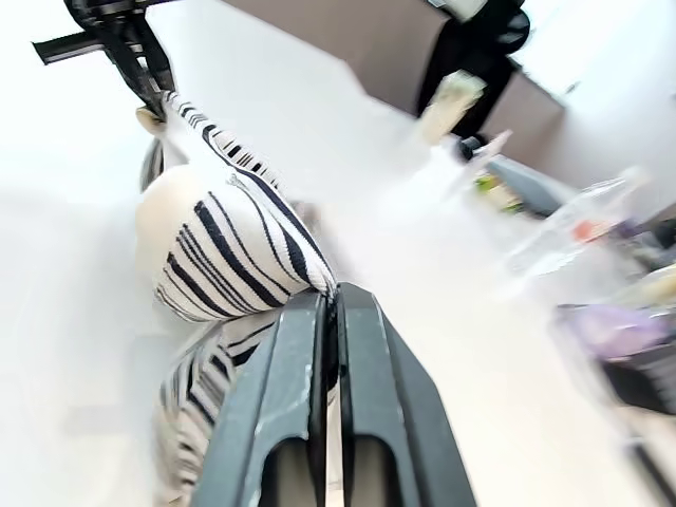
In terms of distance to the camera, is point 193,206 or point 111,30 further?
point 111,30

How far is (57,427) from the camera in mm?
183

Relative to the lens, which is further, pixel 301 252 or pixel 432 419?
pixel 301 252

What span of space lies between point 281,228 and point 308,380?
0.191ft

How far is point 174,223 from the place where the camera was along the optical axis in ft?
0.382

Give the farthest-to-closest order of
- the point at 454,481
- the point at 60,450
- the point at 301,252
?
the point at 60,450 → the point at 301,252 → the point at 454,481

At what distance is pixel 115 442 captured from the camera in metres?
0.193

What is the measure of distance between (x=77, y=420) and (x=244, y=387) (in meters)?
0.199

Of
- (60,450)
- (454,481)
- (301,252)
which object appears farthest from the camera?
(60,450)

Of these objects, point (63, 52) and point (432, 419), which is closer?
point (432, 419)

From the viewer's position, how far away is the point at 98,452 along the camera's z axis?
0.185 meters

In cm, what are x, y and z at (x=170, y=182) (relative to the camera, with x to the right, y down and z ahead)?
(-6.2, -3.3, 11.9)

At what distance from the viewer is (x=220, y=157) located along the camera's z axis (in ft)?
0.569

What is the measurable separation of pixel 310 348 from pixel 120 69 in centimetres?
26.4

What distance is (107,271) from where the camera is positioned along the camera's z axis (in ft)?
0.835

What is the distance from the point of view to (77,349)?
0.213m

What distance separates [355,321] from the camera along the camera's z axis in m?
0.073

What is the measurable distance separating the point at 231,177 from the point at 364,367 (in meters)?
0.089

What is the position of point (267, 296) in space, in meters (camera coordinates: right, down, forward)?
(-0.024, 0.008, 0.110)

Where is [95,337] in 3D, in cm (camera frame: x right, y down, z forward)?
(-16.7, 4.5, 22.2)

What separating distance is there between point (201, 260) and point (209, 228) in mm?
13

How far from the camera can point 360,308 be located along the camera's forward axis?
7.7 centimetres

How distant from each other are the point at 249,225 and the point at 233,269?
0.017 metres
